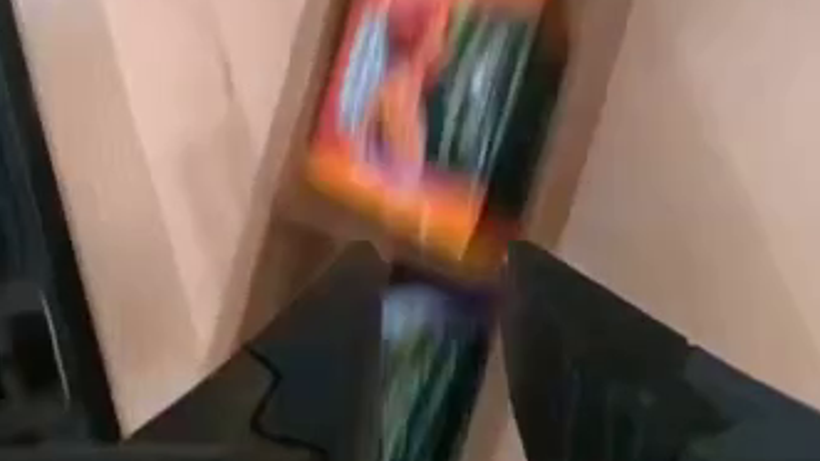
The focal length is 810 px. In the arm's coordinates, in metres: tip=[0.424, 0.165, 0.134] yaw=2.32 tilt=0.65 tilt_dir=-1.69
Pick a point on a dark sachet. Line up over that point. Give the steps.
Dark sachet: at (429, 425)
Where the gripper would land: (620, 266)
Gap right in the image ≈ -0.035 m
Gap up in the image ≈ -0.036 m
Image right, in the arm's axes = (cos(yaw), sin(yaw)) = (cos(2.32), sin(2.32)) = (-0.681, 0.732)
Image up, in the arm's axes = (-sin(yaw), cos(yaw)) = (-0.732, -0.681)
Move = gap right × image right + gap up × image up = -0.035 × (-0.681, 0.732) + (-0.036) × (-0.732, -0.681) = (0.050, -0.001) m
New position = tip + move = (0.424, 0.165) + (0.050, -0.001) = (0.474, 0.164) m
Length of the move = √(0.050² + (-0.001)²) = 0.050 m
Lined up to begin with (within 0.02 m)? 0.050 ≥ 0.02, so no
